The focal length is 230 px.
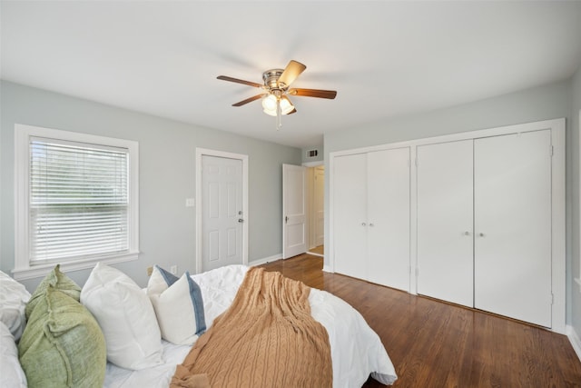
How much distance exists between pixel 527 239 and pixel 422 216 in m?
0.96

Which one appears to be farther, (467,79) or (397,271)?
(397,271)

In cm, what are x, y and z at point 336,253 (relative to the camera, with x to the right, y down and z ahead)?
(76, 97, 386)

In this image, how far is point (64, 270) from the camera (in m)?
2.46

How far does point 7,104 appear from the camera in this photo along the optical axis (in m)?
2.16

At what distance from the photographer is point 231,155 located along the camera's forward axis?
393cm

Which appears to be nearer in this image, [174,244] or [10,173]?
[10,173]

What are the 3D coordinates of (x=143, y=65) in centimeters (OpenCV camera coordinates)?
(-120, -105, 192)

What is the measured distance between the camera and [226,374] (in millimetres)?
1034

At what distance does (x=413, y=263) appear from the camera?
3.09 meters

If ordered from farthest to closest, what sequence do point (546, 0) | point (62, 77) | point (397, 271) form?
point (397, 271), point (62, 77), point (546, 0)

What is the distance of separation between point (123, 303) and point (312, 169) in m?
4.75

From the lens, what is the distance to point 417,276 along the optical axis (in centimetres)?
307

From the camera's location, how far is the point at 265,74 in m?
1.95

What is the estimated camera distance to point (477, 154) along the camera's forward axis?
2633mm

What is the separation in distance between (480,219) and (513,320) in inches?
42.0

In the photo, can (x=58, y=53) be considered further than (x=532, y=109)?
No

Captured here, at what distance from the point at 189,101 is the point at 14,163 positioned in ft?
5.53

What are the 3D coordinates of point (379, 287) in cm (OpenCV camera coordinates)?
(125, 132, 331)

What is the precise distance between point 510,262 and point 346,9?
2.88 metres

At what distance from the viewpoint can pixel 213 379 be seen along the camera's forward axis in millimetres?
1011

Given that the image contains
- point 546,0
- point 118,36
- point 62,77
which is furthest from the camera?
point 62,77

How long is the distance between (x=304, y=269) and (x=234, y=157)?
2.27 meters
